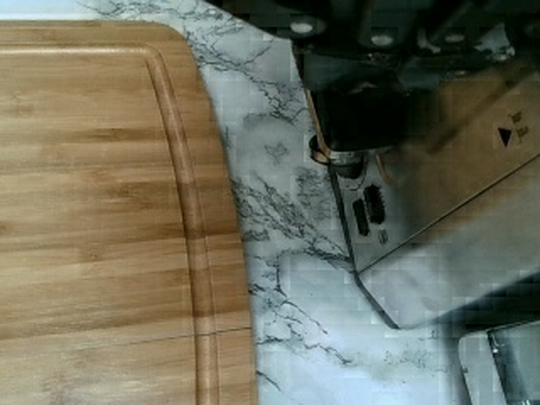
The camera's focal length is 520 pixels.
distance from camera to the spot at (98, 118) in mm?

253

quick check: the spot at (451, 272) or the spot at (392, 272) closer to cam?

spot at (451, 272)

What's the distance from my viewpoint to the spot at (171, 304) in mm?

228

Is the spot at (135, 78) further back in the scene than the spot at (166, 302)?

Yes

camera to the spot at (90, 311) distance pls
(Unit: mm)

221

Measure the straight-line distance from the spot at (166, 302) to the spot at (90, 311). (Unit: mm)

32

